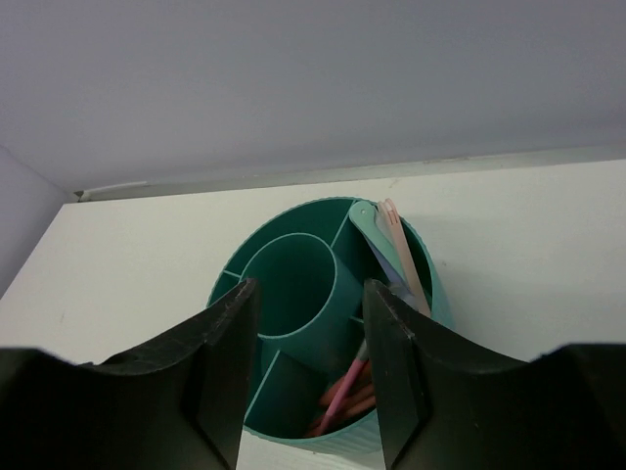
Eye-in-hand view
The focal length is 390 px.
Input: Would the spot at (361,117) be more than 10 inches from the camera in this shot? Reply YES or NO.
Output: YES
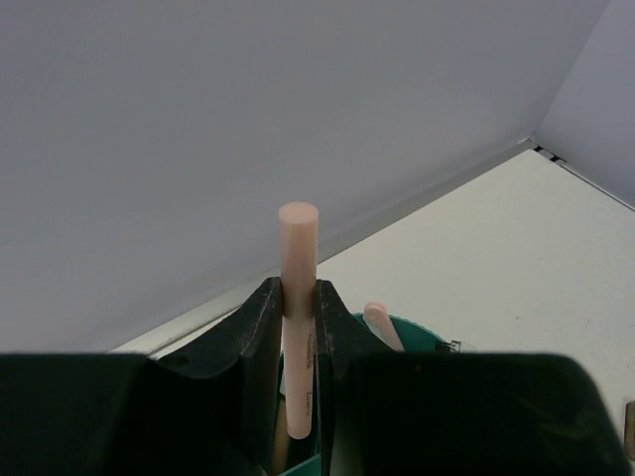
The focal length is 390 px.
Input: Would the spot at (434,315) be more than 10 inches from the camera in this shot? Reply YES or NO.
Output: YES
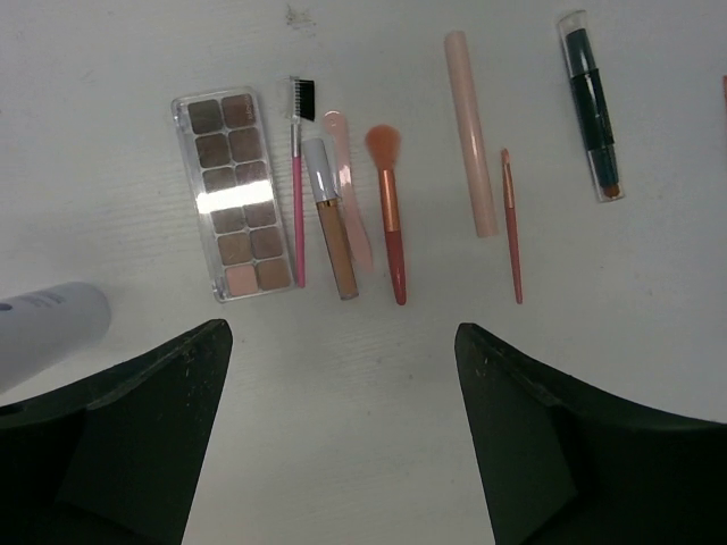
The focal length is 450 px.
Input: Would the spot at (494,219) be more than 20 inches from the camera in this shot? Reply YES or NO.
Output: NO
